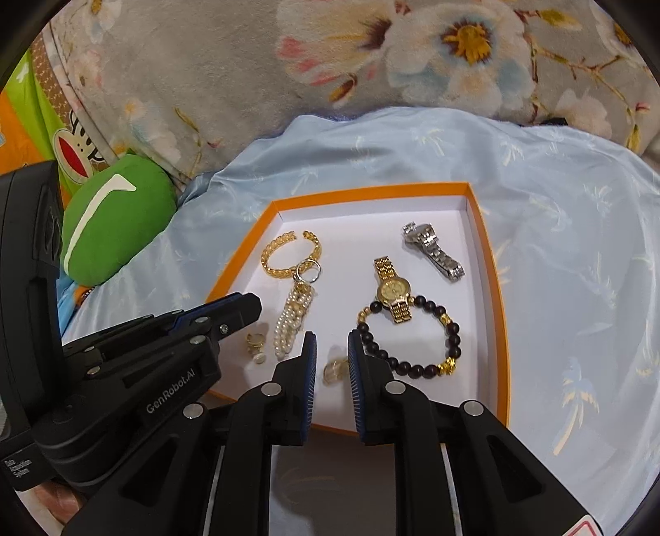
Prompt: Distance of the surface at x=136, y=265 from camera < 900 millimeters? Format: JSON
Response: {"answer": true}

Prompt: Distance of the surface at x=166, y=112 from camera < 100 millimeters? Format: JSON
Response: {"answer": false}

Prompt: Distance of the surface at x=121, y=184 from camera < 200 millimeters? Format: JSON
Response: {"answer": false}

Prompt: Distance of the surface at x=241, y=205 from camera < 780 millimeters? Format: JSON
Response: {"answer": true}

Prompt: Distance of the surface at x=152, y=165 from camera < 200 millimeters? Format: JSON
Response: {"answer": false}

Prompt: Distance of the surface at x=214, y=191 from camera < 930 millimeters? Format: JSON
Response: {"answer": true}

